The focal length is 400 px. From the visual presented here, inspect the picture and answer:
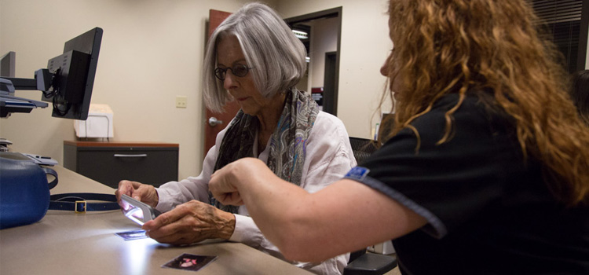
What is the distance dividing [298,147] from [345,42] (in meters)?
2.94

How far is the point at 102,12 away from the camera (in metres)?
3.56

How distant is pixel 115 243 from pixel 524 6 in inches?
38.1

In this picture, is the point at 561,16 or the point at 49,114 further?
the point at 49,114

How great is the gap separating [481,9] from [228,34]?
1000 mm

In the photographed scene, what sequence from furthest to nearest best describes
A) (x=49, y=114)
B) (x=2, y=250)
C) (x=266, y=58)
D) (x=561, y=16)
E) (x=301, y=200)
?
1. (x=49, y=114)
2. (x=561, y=16)
3. (x=266, y=58)
4. (x=2, y=250)
5. (x=301, y=200)

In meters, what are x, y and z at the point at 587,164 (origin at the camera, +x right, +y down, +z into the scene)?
(0.43, 0.04, 0.59)

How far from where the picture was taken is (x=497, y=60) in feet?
2.00

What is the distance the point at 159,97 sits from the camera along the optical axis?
394 centimetres

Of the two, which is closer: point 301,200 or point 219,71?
point 301,200

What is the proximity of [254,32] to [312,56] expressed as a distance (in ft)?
17.1

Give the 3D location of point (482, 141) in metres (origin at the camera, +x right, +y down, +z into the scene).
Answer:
(0.25, 0.01, 0.54)

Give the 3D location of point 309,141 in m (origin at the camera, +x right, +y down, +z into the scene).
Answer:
(0.05, 0.01, 1.34)

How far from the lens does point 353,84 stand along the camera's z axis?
3.97 metres

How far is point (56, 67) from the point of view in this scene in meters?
1.59

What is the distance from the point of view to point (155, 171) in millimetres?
3287

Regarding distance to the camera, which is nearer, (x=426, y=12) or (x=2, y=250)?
(x=426, y=12)

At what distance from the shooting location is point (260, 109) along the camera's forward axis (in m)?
1.51

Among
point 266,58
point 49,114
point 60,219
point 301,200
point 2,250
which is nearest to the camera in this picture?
point 301,200

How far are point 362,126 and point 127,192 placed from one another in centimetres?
286

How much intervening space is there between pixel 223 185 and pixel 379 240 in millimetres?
346

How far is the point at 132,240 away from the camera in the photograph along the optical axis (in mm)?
965

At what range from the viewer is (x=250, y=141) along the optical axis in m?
1.54
